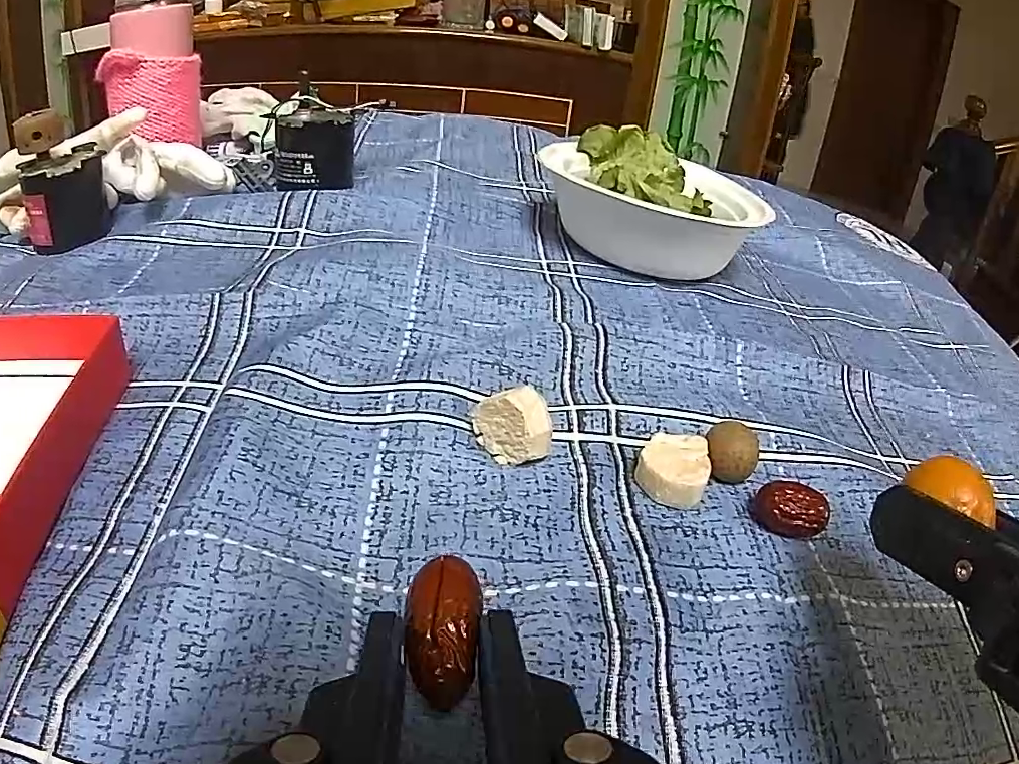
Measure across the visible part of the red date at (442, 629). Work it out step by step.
Real size ≈ 3.2 cm
Edges: (440, 710), (445, 555)
Size in the image = √((445 − 440)² + (710 − 555)²) = 155 px
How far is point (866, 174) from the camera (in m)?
3.447
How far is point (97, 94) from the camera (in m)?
1.065
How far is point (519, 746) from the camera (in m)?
0.078
